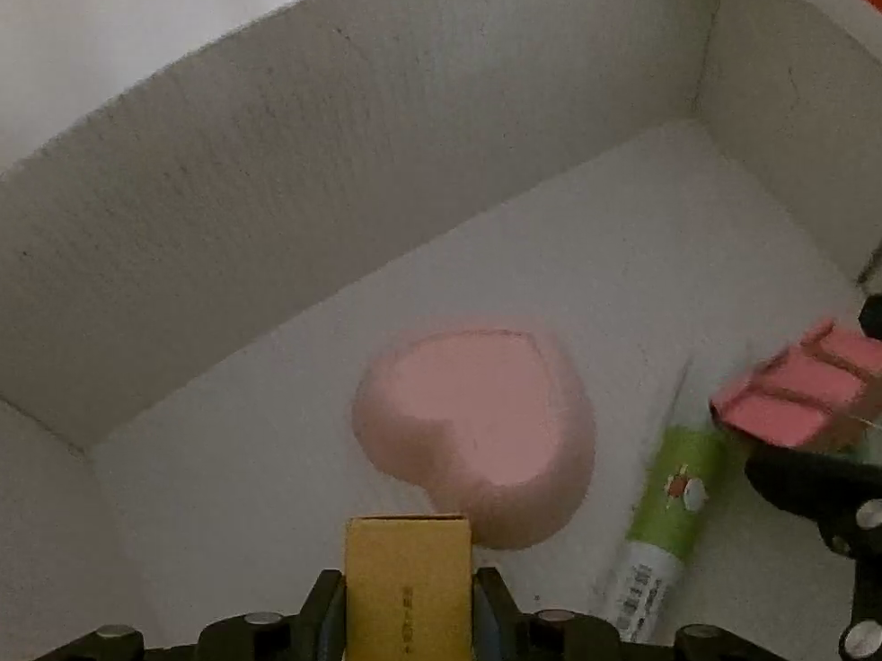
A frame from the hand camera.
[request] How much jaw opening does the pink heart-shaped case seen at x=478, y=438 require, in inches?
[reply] 2.7in.
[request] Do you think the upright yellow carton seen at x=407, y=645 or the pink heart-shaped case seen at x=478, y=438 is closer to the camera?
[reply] The upright yellow carton.
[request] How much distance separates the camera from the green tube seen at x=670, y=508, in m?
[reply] 0.169m.
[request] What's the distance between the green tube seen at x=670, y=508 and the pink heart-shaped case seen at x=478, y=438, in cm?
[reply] 5.5cm.
